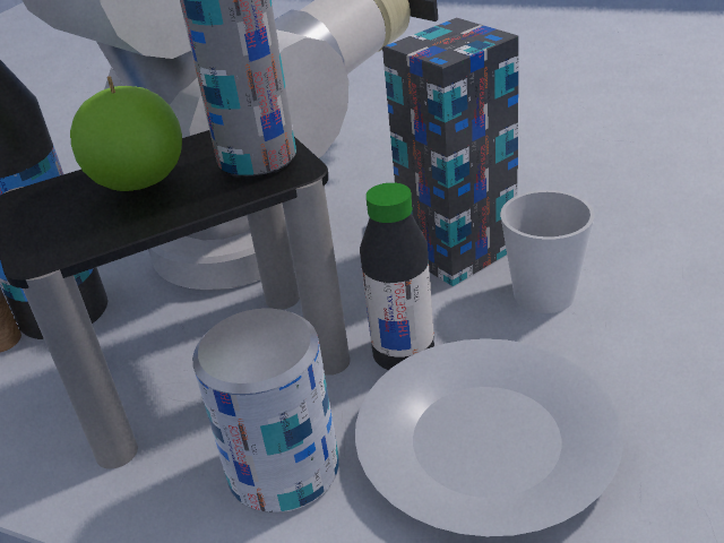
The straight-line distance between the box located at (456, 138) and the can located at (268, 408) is 0.262 m.
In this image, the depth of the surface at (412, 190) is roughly 0.673 m.
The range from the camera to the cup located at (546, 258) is 0.609 m.
